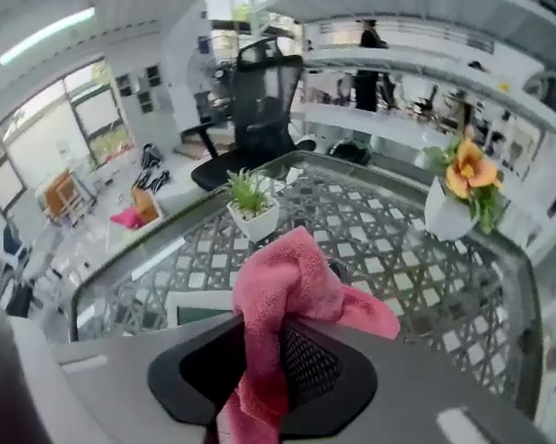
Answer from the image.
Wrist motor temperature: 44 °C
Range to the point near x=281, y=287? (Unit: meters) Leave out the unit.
0.09
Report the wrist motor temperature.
44 °C
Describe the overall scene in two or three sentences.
A black gripper is holding a pink towel over a glass-topped table with a lattice pattern beneath it. Two potted plants stand on the table, and a black office chair is behind it. The background is a bright, cluttered room with windows on the left and shelves on the right.
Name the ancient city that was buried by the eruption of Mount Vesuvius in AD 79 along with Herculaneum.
Pompeii
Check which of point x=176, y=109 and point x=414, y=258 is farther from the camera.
point x=176, y=109
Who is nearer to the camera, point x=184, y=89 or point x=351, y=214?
point x=351, y=214
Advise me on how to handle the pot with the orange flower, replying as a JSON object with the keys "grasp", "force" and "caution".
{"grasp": "hold the sides of the white pot", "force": "gentle but firm", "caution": "keep it upright and avoid squeezing the flower or leaves"}
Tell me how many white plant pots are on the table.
Two white pots
